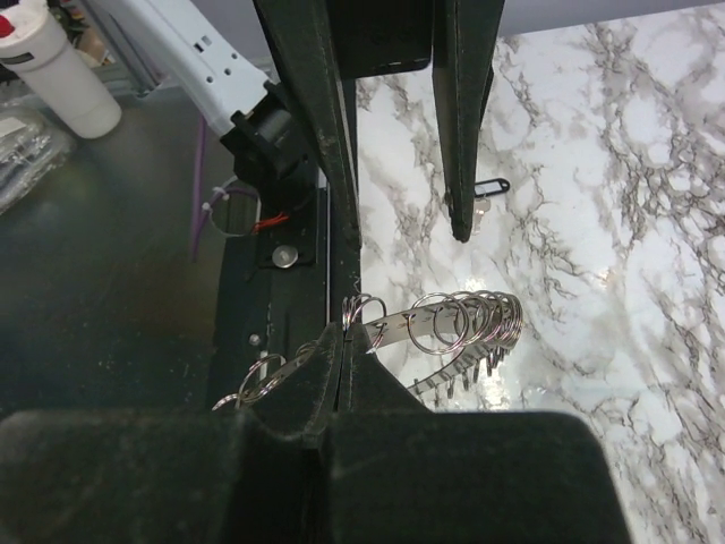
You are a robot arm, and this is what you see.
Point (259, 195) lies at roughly 51.7 centimetres from the camera.
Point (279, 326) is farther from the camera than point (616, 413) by 8.7 centimetres.
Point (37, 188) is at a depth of 63.5 centimetres.
